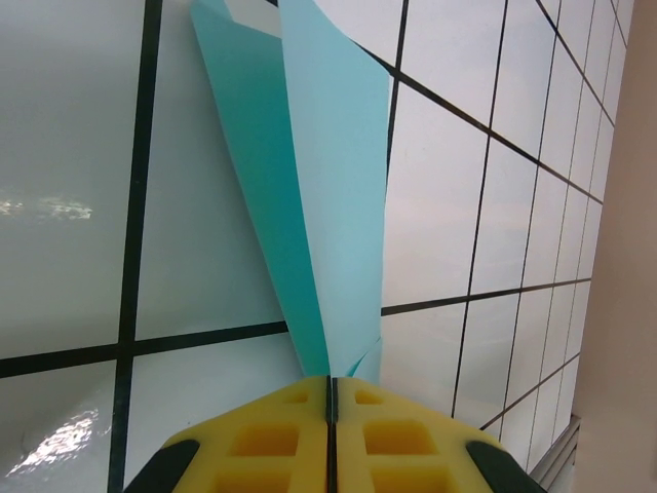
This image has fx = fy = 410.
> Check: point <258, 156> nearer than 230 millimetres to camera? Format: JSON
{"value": true}
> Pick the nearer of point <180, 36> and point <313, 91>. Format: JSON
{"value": "point <180, 36>"}
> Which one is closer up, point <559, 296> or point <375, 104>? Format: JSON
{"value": "point <375, 104>"}
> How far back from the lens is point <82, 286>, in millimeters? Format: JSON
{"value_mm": 90}
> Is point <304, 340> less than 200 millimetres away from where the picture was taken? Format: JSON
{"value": true}
